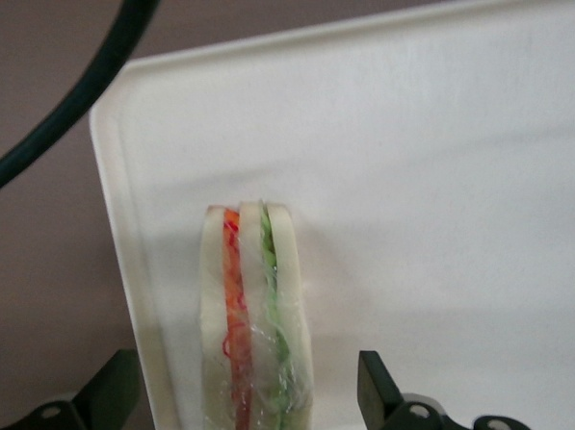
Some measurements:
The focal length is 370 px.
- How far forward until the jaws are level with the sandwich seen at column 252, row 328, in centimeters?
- 1.4 centimeters
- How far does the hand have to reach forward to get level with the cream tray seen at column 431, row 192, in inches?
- 2.1 inches
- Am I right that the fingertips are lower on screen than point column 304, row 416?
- No
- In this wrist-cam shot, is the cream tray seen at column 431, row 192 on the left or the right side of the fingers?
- Right
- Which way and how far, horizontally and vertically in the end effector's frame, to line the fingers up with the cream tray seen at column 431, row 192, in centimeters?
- Right: 9.6 centimeters / up: 6.8 centimeters
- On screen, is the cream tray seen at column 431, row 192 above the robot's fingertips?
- Yes
